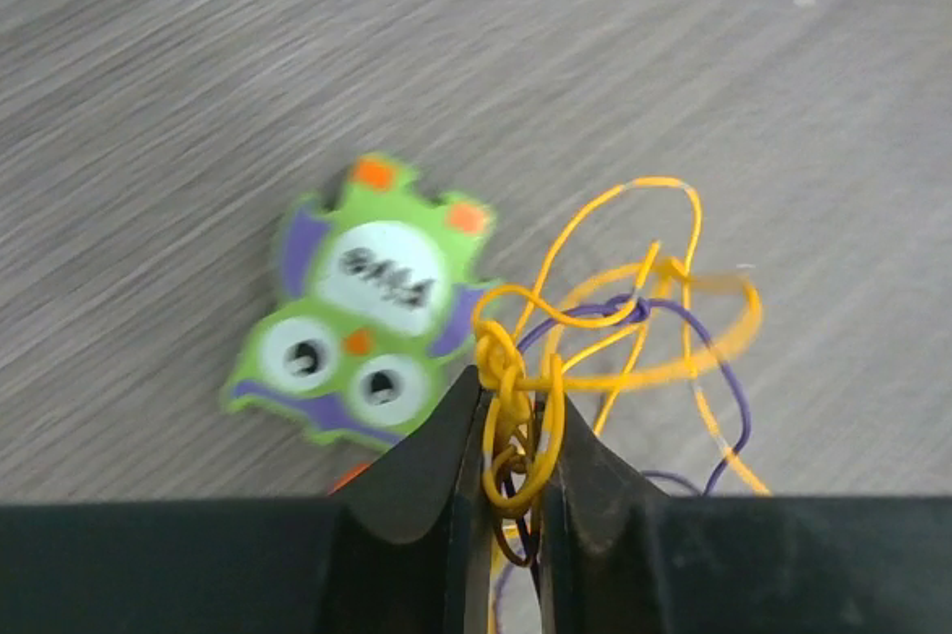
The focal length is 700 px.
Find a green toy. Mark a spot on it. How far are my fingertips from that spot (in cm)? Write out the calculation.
Where the fingertips would meet: at (513, 396), depth ≈ 14.9 cm
Green toy: at (349, 352), depth ≈ 16.9 cm
Forward = object depth − fingertip depth = 16.9 − 14.9 = 2.0 cm
Right of the fingertips ≈ -4.0 cm
Down from the fingertips ≈ -0.8 cm
Distance = √(forward² + right² + down²) = √(2.0² + (-4.0)² + (-0.8)²) = 4.5 cm
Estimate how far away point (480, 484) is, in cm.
10.2
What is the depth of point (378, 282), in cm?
17.1
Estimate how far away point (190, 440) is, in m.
0.174
